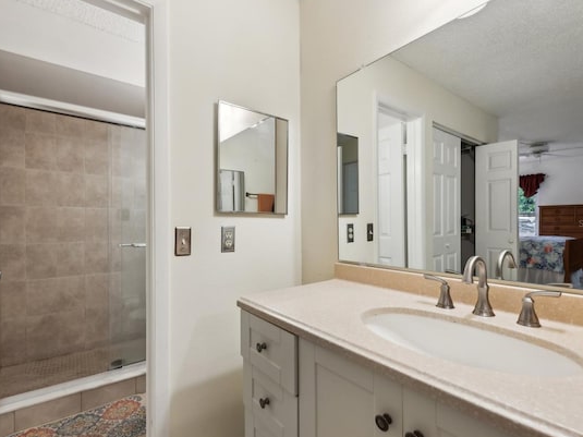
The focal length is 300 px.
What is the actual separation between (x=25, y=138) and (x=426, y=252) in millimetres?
2820

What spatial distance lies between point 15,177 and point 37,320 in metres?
1.12

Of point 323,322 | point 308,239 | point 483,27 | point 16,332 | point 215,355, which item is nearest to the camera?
point 323,322

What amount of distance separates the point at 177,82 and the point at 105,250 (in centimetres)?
190

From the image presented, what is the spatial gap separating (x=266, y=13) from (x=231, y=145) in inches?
29.3

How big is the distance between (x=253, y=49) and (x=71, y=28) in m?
1.14

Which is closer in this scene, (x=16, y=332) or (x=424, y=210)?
(x=424, y=210)

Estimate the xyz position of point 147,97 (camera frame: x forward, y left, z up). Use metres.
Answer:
(1.18, 0.58, 0.48)

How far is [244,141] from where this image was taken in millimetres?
1429

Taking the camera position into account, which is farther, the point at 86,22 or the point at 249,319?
the point at 86,22

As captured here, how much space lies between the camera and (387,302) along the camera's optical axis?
1082 millimetres

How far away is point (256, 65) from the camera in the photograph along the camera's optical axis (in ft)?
4.95

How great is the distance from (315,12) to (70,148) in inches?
83.7

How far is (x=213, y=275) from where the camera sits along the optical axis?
1.33 metres

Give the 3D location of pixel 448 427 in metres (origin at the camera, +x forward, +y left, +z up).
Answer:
(0.54, -0.27, -0.36)

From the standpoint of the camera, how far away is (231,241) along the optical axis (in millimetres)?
1389

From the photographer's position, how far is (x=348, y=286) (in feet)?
4.38

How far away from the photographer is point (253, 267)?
147cm

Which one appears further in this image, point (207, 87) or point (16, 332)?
point (16, 332)

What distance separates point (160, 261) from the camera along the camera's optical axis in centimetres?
117

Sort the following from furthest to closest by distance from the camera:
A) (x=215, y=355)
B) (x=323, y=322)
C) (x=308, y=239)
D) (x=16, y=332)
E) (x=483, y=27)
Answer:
(x=16, y=332)
(x=308, y=239)
(x=215, y=355)
(x=483, y=27)
(x=323, y=322)

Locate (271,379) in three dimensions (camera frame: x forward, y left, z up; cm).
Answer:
(95, 7, -51)

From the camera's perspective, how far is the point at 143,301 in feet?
7.88
